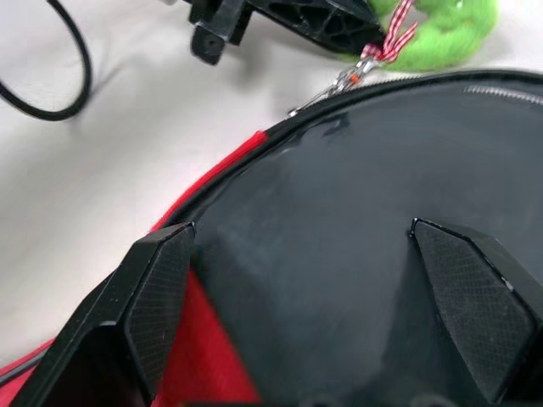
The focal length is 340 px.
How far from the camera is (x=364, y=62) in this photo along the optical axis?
159mm

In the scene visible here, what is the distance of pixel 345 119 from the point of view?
124 millimetres

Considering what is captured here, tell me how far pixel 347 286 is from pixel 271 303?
0.023 metres

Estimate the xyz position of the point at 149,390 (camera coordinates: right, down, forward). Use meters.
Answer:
(-0.024, 0.038, 0.068)

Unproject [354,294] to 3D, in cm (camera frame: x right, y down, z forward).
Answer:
(2.6, 2.7, 9.7)

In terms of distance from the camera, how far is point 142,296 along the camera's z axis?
0.214ft

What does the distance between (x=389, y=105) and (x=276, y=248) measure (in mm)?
70

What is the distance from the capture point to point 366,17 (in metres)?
0.142

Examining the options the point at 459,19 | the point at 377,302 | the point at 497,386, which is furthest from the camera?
the point at 459,19

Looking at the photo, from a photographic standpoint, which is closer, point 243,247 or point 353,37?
point 243,247

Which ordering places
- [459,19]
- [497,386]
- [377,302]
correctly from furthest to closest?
[459,19] > [377,302] > [497,386]

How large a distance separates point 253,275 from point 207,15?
11.1cm

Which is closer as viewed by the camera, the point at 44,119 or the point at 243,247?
the point at 243,247

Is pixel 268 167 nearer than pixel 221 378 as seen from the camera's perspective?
No

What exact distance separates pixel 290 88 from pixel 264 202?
0.081 metres

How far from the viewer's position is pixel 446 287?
3.23 inches

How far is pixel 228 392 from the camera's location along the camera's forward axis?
0.079 m

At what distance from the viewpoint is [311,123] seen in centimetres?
12.4

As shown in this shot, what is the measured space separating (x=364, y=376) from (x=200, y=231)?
0.204 ft

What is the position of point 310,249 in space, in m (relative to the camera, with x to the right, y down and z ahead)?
(0.014, 0.015, 0.105)

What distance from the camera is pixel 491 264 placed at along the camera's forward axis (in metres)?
0.069

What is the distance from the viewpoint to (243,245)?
10.5 centimetres
